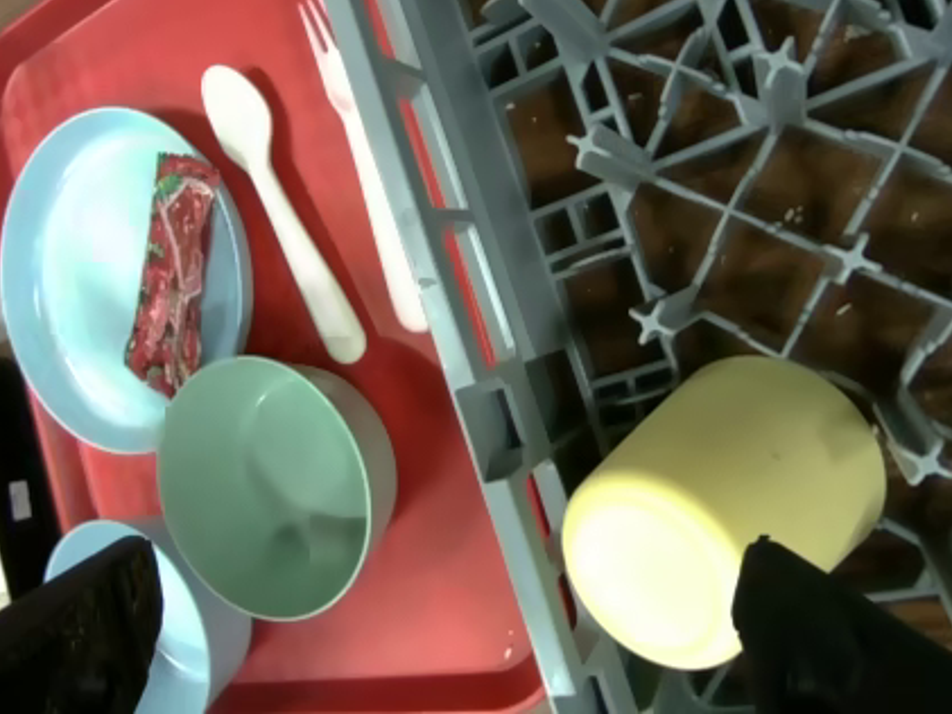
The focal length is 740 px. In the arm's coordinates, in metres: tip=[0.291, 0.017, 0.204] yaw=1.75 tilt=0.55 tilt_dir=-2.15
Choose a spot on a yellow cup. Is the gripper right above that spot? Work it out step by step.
Yellow cup: at (724, 511)
Going straight down, the gripper lands at: (665, 368)
Error right in the picture ≈ 0.027 m
Error up in the picture ≈ -0.023 m
Picture right, in the arm's axes = (cos(yaw), sin(yaw)) = (cos(1.75), sin(1.75)) = (-0.178, 0.984)
Picture up, in the arm's axes = (-sin(yaw), cos(yaw)) = (-0.984, -0.178)
Move = error right * picture right + error up * picture up = 0.027 * (-0.178, 0.984) + (-0.023) * (-0.984, -0.178) = (0.018, 0.031) m
Goal = tip + move = (0.291, 0.017) + (0.018, 0.031) = (0.309, 0.048) m
Length of the move = sqrt(0.018^2 + 0.031^2) = 0.036 m
Lined up (within 0.02 m)? 0.036 >= 0.02, so no
